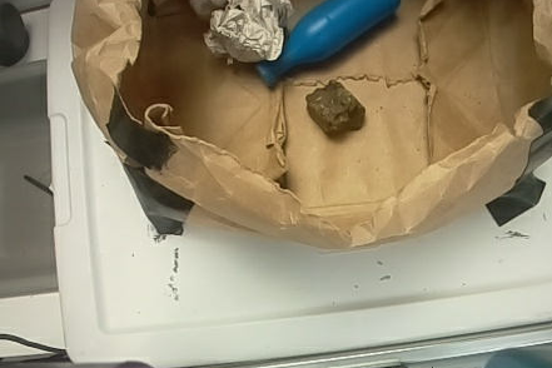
[request] teleop here, will the rock fit between the pads at 6.7 centimetres open?
[reply] yes
[request] How far does the camera sit from the crumpled white paper wad?
[reply] 25.1 centimetres
